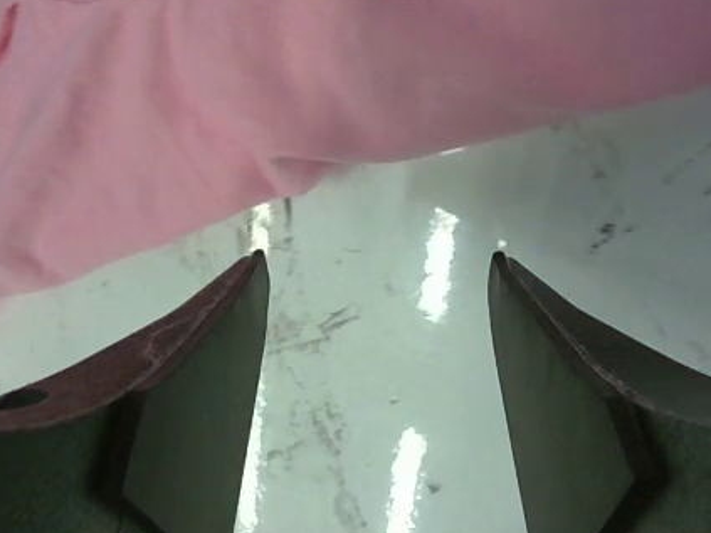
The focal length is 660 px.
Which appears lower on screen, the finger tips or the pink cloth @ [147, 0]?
the finger tips
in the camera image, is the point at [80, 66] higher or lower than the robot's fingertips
higher
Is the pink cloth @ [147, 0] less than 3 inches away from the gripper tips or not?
no
